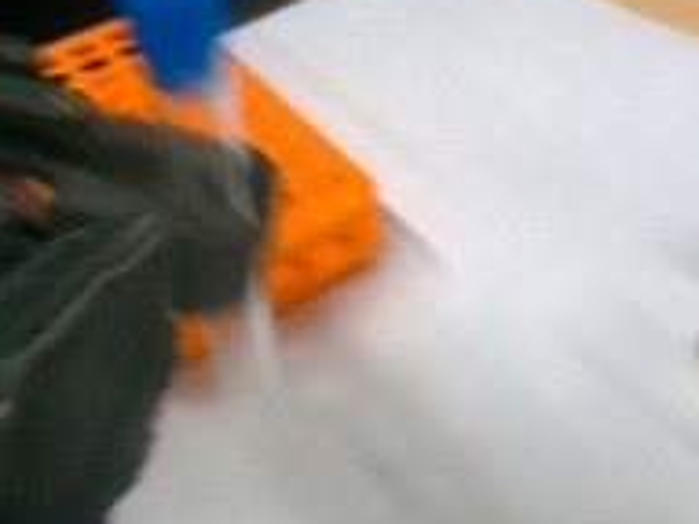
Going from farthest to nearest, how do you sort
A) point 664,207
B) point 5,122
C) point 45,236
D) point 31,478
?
point 664,207 → point 5,122 → point 45,236 → point 31,478

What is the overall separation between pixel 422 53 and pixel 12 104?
360 millimetres

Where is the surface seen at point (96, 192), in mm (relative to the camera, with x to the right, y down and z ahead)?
(-47, -13, 153)

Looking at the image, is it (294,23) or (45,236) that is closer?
(45,236)

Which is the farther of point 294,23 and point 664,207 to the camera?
point 294,23

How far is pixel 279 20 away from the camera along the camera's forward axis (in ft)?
1.826

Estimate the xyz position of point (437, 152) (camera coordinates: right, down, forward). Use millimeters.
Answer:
(48, -59, 422)

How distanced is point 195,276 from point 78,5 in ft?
3.238

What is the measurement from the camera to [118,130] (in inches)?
6.40

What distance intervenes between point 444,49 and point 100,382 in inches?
17.64

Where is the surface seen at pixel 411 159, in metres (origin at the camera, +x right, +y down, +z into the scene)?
(0.034, -0.055, 0.420)

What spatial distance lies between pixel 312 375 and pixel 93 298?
0.848ft

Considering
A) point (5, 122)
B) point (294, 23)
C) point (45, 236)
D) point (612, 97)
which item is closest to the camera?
point (45, 236)

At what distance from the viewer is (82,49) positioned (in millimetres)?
466

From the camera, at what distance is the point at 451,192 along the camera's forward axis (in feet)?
1.299

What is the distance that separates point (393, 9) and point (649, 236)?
27.2 centimetres

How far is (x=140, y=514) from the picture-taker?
30.2 cm

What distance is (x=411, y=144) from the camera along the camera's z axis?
0.429 m

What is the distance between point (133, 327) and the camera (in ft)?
0.279

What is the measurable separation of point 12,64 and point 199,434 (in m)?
0.182

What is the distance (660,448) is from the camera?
27.9 centimetres

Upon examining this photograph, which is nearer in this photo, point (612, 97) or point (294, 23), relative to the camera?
point (612, 97)

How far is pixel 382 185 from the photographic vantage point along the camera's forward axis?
1.346 ft
